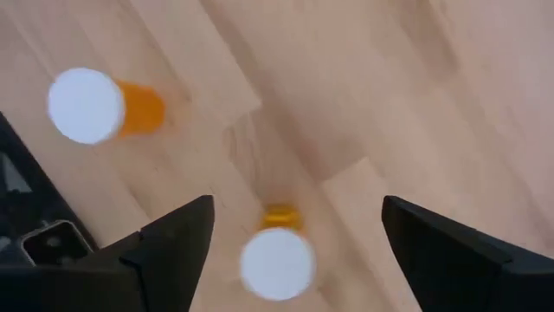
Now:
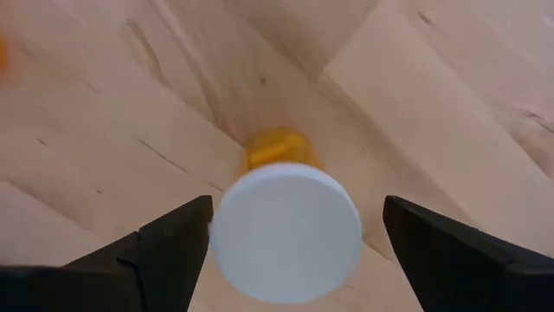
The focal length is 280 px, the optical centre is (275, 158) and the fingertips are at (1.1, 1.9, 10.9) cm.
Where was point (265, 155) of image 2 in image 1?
[276, 219]
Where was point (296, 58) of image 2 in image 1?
[311, 169]
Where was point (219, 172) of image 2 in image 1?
[248, 221]
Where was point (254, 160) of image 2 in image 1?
[269, 220]
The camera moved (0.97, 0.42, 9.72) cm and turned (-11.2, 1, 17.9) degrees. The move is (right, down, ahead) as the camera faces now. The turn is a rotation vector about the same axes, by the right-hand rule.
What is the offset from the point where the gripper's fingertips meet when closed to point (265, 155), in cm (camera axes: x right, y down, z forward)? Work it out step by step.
Same point in image 1: (276, 219)
Lens distortion: small
Without the rotation = (276, 219) rotated by (11.2, -1, -17.9) degrees = (281, 162)
Disparity in x = 281 - 265 = 16 px
Pixels from centre = 281 - 275 = 6 px
Depth = (focal length * move right - pixels from centre * move ahead) / disparity = (280 * 0.97 - 6 * 9.72) / 16 = (271.6 - 58.32) / 16 = 213.28 / 16 = 13.3 cm
Right of the camera = (x - centre x) * depth / focal length = (265 - 275) * 13.3 / 280 = -0.5 cm
Down from the camera = (y - centre y) * depth / focal length = (155 - 158) * 13.3 / 280 = -0.1 cm
Offset = (right, down, depth) - fingertips = (-0.5, -0.1, 13.3) - (1.1, 1.9, 10.9) = (-1.6, -2.0, 2.4) cm
If I closed now, would that point be between the fingertips? no
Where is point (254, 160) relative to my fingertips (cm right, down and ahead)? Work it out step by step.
Same point in image 1: (269, 220)
Lens distortion: small
Without the rotation = (269, 220) rotated by (11.2, -1, -17.9) degrees = (275, 165)
Disparity in x = 275 - 254 = 21 px
Pixels from centre = 275 - 275 = 0 px
Depth = (focal length * move right - pixels from centre * move ahead) / disparity = (280 * 0.97 - 0 * 9.72) / 21 = (271.6 - 0) / 21 = 271.6 / 21 = 12.9 cm
Right of the camera = (x - centre x) * depth / focal length = (254 - 275) * 12.9 / 280 = -1.0 cm
Down from the camera = (y - centre y) * depth / focal length = (160 - 158) * 12.9 / 280 = 0.1 cm
Offset = (right, down, depth) - fingertips = (-1.0, 0.1, 12.9) - (1.1, 1.9, 10.9) = (-2.1, -1.8, 2.0) cm
If I closed now, would that point be between the fingertips? no
